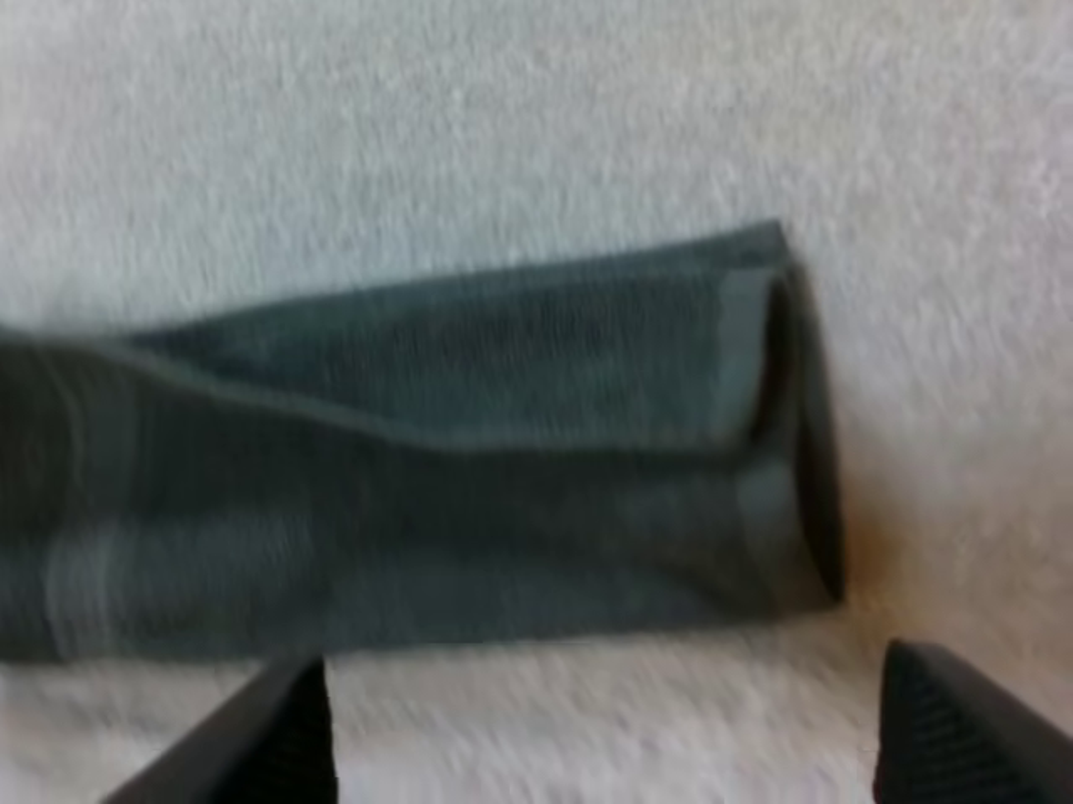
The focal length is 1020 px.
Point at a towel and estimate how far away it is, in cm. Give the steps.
Position in the image: (579, 448)
Endpoints: (379, 288), (429, 643)
Span in the image = √((429 − 379)² + (643 − 288)²) = 359 px
Physical span ≈ 10.6 cm
Distance from the camera = focal length × physical span / span in the image = 1020 × 10.6 / 359 = 30.1 cm
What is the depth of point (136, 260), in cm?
34.8
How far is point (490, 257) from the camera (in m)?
0.301
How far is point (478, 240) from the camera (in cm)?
30.3
